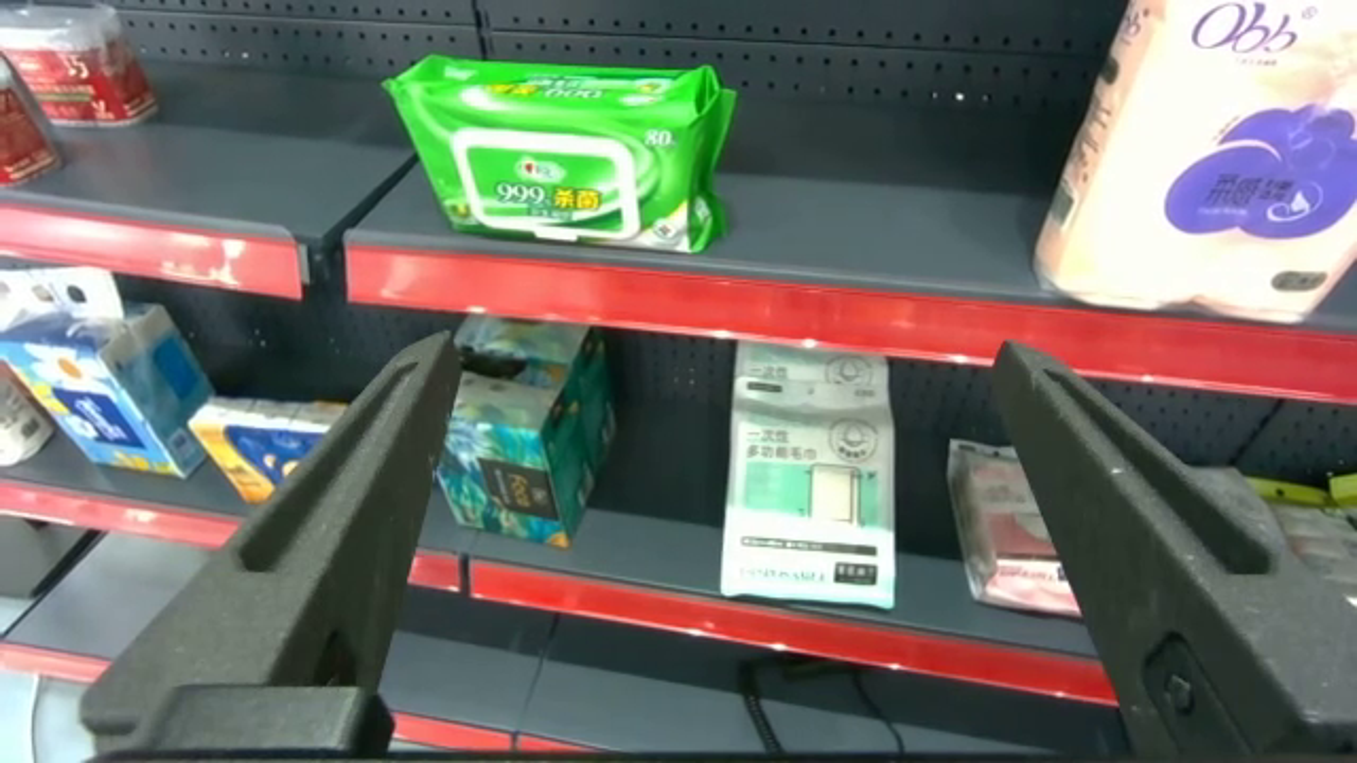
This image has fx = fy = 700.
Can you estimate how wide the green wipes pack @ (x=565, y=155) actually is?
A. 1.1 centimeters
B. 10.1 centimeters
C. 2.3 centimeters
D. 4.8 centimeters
B
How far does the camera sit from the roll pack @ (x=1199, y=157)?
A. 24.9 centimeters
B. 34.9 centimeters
B
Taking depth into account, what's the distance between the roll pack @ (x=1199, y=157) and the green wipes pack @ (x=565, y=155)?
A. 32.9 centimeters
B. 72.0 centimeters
A
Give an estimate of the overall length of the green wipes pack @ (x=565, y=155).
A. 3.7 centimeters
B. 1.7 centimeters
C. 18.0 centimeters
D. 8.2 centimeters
C
